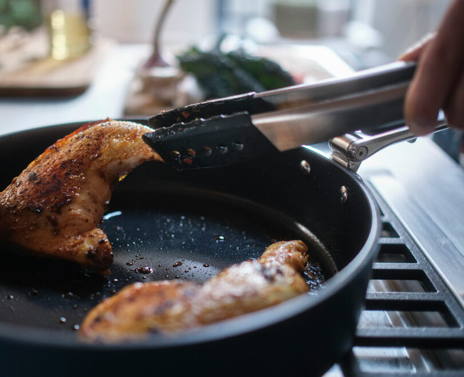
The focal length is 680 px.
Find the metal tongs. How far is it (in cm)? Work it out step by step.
Location: (290, 121)
Edges: (145, 142), (443, 121)
Apparent span = sqrt((443 - 145)^2 + (142 - 121)^2) = 299 px
Physical span ≈ 18.8 cm
Distance from the camera = focal length * physical span / apparent span = 680 * 18.8 / 299 = 42.8 cm
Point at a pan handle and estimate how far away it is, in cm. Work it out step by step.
Location: (370, 144)
Edges: (331, 155), (447, 123)
Apparent span = sqrt((447 - 331)^2 + (155 - 123)^2) = 120 px
Physical span ≈ 8.2 cm
Distance from the camera = focal length * physical span / apparent span = 680 * 8.2 / 120 = 46.5 cm
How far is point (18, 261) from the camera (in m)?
0.478
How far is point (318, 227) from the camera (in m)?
0.526
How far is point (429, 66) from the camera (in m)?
0.363
